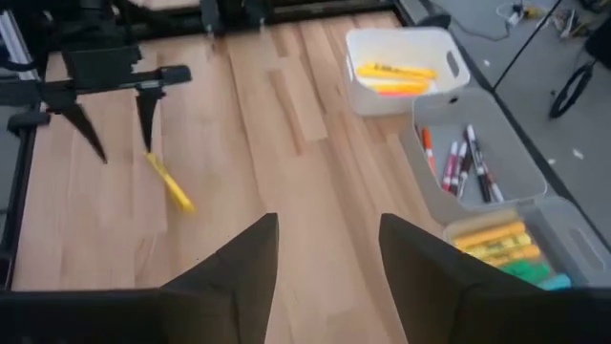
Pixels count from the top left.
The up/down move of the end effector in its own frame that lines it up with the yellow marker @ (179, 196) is 5 in down.
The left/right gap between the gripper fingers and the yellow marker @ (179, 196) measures 8 in to the left.
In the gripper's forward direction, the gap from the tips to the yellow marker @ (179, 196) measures 12 in.
